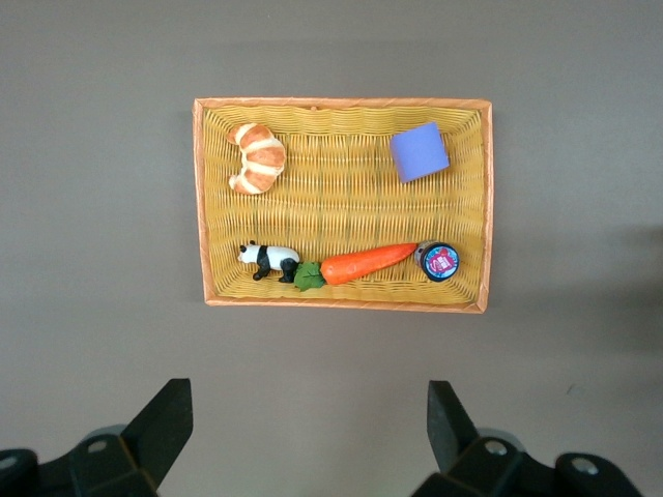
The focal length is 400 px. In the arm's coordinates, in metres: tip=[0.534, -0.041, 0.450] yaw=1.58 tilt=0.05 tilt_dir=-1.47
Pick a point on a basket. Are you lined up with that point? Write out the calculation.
Basket: at (339, 201)
Where the gripper would land: (343, 269)
Error right in the picture ≈ -0.005 m
Error up in the picture ≈ 0.097 m
Picture right, in the arm's axes = (cos(yaw), sin(yaw)) = (cos(1.58), sin(1.58)) = (-0.009, 1.000)
Picture up, in the arm's axes = (-sin(yaw), cos(yaw)) = (-1.000, -0.009)
Move = error right * picture right + error up * picture up = -0.005 * (-0.009, 1.000) + 0.097 * (-1.000, -0.009) = (-0.097, -0.006) m
New position = tip + move = (0.534, -0.041) + (-0.097, -0.006) = (0.437, -0.047) m
Distance to move = sqrt((-0.097)^2 + (-0.006)^2) = 0.097 m
Lined up (within 0.02 m)? 0.097 >= 0.02, so no
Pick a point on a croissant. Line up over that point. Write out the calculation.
Croissant: at (263, 152)
Where the gripper would land: (343, 269)
Error right in the picture ≈ -0.104 m
Error up in the picture ≈ 0.163 m
Picture right, in the arm's axes = (cos(yaw), sin(yaw)) = (cos(1.58), sin(1.58)) = (-0.009, 1.000)
Picture up, in the arm's axes = (-sin(yaw), cos(yaw)) = (-1.000, -0.009)
Move = error right * picture right + error up * picture up = -0.104 * (-0.009, 1.000) + 0.163 * (-1.000, -0.009) = (-0.162, -0.105) m
New position = tip + move = (0.534, -0.041) + (-0.162, -0.105) = (0.372, -0.146) m
Distance to move = sqrt((-0.162)^2 + (-0.105)^2) = 0.193 m
Lined up already (within 0.02 m)? 0.193 >= 0.02, so no
